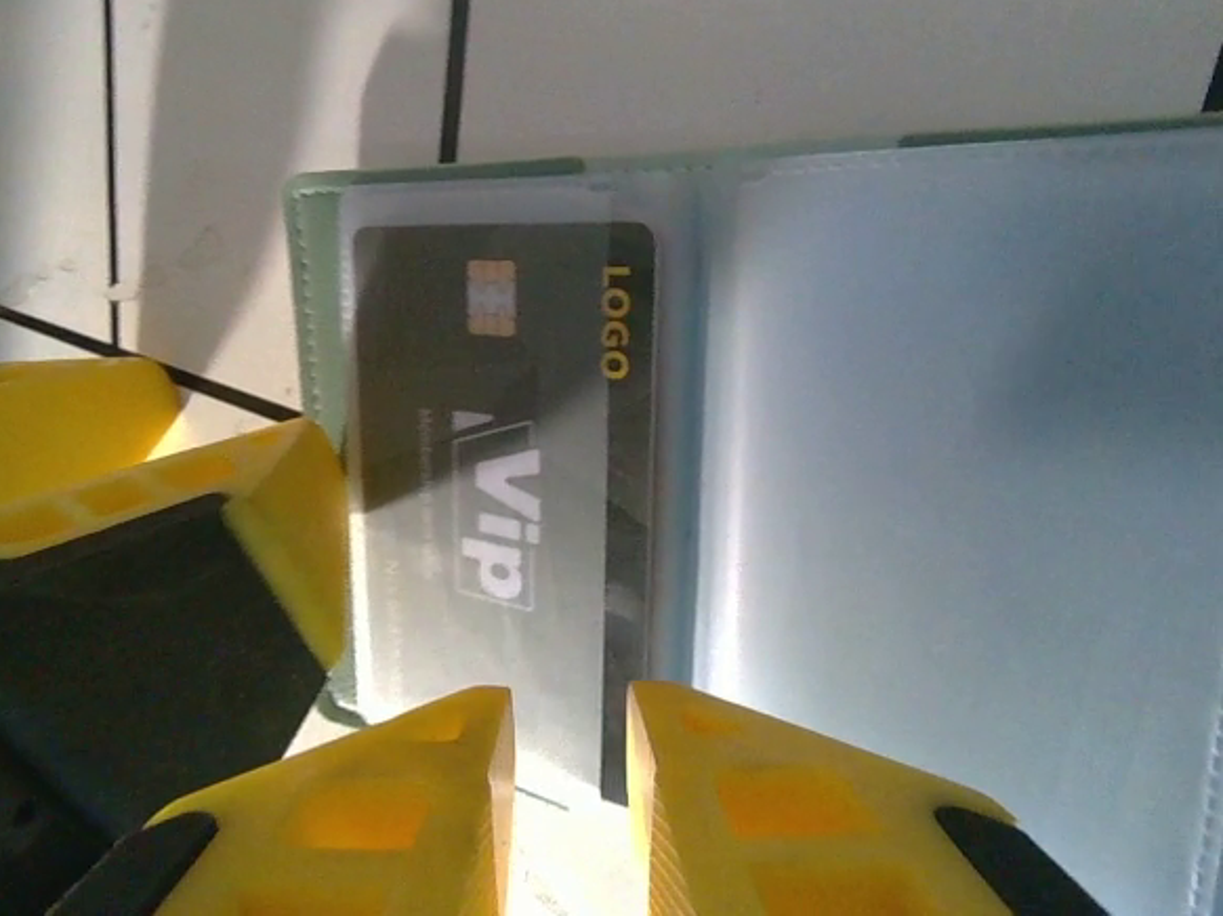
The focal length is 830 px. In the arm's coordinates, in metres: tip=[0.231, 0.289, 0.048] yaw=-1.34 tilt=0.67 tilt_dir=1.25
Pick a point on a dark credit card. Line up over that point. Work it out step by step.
Dark credit card: pixel (501, 454)
Spot straight below the gripper: (683, 638)
Offset right in the image ≈ -0.029 m
Offset up in the image ≈ 0.024 m
Image right, in the arm's axes = (cos(yaw), sin(yaw)) = (cos(-1.34), sin(-1.34)) = (0.229, -0.973)
Image up, in the arm's axes = (-sin(yaw), cos(yaw)) = (0.973, 0.229)
Move = offset right × image right + offset up × image up = -0.029 × (0.229, -0.973) + 0.024 × (0.973, 0.229) = (0.017, 0.034) m
Target = tip + move = (0.231, 0.289) + (0.017, 0.034) = (0.248, 0.323) m
Length of the move = √(0.017² + 0.034²) = 0.038 m
Lined up already (within 0.02 m)? 0.038 ≥ 0.02, so no
